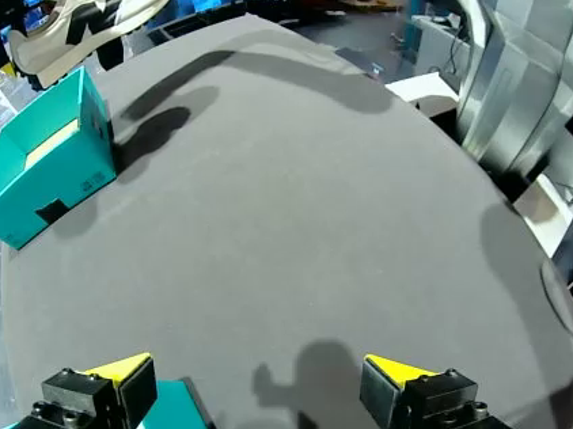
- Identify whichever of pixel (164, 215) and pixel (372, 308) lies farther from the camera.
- pixel (164, 215)
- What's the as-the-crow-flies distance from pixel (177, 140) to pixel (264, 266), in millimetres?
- roughly 324 mm
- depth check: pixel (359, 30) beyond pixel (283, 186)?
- yes
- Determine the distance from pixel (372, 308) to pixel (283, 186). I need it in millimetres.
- roughly 227 mm
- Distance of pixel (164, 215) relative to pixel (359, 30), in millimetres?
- roughly 3121 mm
